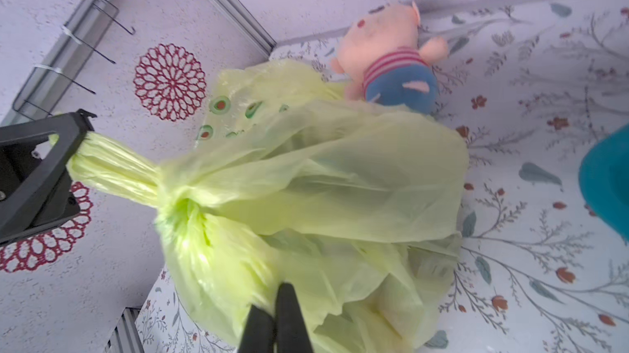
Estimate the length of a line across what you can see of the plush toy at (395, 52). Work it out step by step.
Physical size ~ 13.1 cm
Edge pixels: (340, 42), (437, 61)
Size in pixels = sqrt((437 - 340)**2 + (61 - 42)**2) = 99 px
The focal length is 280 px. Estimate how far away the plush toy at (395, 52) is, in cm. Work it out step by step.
Depth = focal length * physical size / size in pixels = 280 * 13.1 / 99 = 37.1 cm
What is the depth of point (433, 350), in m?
0.262
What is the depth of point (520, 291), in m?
0.241
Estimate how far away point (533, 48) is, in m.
0.319
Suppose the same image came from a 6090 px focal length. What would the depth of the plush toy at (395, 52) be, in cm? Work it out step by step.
Depth = focal length * physical size / size in pixels = 6090 * 13.1 / 99 = 805.8 cm
